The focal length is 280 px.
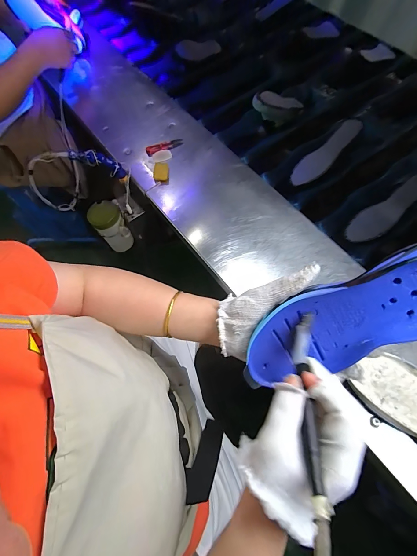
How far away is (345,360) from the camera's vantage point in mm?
287

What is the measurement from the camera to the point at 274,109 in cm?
68.7

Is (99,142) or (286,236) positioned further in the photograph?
(99,142)

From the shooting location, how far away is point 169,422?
0.263 meters

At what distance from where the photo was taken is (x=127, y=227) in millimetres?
731

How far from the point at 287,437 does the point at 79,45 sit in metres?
1.128

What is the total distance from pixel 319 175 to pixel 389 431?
1.815 feet

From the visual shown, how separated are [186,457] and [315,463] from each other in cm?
21.2

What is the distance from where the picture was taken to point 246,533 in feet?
0.715

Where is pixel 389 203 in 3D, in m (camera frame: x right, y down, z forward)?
(0.405, -0.166, 0.624)

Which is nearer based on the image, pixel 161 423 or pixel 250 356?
pixel 161 423

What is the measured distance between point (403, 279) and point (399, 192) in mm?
483

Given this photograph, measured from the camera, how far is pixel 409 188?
2.025 feet

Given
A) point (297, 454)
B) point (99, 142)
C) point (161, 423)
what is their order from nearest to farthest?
point (297, 454) < point (161, 423) < point (99, 142)

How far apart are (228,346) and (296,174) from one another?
0.553 m

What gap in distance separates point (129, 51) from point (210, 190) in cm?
68.7

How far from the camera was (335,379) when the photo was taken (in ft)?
0.817

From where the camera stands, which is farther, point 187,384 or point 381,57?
point 381,57

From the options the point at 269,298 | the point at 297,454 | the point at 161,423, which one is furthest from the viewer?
the point at 269,298

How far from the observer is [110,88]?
2.747ft

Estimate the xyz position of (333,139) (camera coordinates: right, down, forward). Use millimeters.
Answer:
(305, -337, 679)

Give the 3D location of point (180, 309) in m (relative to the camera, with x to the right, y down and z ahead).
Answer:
(-0.035, 0.039, 0.342)

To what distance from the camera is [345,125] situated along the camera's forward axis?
67.7 cm
